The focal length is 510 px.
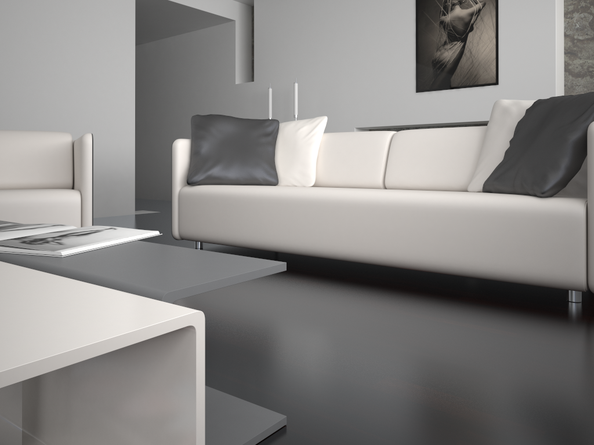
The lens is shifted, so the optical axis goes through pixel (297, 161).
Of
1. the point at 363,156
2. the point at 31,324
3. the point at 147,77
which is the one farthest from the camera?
the point at 147,77

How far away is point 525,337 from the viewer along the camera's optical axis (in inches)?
58.6

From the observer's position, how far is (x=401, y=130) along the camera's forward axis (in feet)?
16.9

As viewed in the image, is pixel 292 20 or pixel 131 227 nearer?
pixel 131 227

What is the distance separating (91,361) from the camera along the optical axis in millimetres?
808

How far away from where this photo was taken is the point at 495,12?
4279mm

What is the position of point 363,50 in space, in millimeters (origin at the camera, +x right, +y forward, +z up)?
(663, 5096, 1110)

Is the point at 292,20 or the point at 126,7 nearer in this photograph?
the point at 126,7

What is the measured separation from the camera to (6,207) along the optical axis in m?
2.31

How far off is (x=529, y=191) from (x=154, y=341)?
5.46ft

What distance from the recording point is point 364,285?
2.13 meters

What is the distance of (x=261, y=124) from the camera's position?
3.22 metres

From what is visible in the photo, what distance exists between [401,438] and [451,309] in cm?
90

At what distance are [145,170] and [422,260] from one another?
5.95 metres

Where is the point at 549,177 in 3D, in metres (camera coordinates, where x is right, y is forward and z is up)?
(0.93, 1.88, -0.06)

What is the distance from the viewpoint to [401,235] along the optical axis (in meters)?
2.16

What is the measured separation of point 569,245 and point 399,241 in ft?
2.12

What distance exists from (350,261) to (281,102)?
11.9ft

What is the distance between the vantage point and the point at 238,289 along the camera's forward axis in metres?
2.06

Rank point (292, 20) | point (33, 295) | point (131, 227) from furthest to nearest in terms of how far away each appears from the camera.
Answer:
point (292, 20) → point (131, 227) → point (33, 295)

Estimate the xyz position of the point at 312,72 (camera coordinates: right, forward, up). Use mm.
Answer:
(165, 5497, 954)

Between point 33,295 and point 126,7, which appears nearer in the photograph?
point 33,295

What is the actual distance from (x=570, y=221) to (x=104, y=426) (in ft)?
5.31
